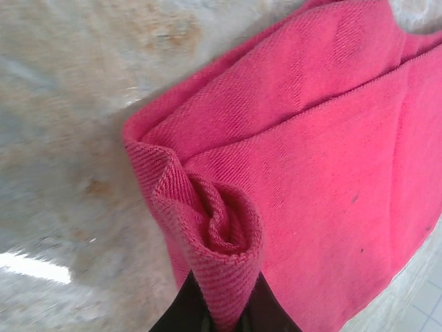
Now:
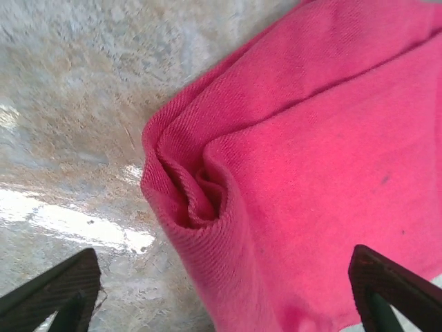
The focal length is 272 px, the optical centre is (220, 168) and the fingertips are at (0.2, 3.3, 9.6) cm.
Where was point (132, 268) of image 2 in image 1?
[69, 270]
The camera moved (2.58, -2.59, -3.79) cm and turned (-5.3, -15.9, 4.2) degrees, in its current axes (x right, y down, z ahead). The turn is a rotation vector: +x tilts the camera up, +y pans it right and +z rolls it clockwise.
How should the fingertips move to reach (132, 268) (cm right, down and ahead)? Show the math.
In image 1: (69, 270)
Lens distortion: small
Corrected for the turn = (69, 270) rotated by (5.3, 15.9, -4.2) degrees = (165, 240)
Parallax in x = 165 − 132 = 33 px
Pixels from centre = 165 − 220 = -55 px
Depth = (focal length × move right − pixels from centre × move ahead) ÷ parallax = (272 × 2.58 − (-55) × (-3.79)) ÷ 33 = (701.76 − 208.45) ÷ 33 = 493.31 ÷ 33 = 14.9 cm
Right of the camera = (x − centre x) × depth ÷ focal length = (132 − 220) × 14.9 ÷ 272 = -4.8 cm
Down from the camera = (y − centre y) × depth ÷ focal length = (268 − 168) × 14.9 ÷ 272 = 5.5 cm
Offset = (right, down, depth) − fingertips = (-4.8, 5.5, 14.9) − (0.2, 3.3, 9.6) = (-5.0, 2.2, 5.3) cm
Between the fingers? no
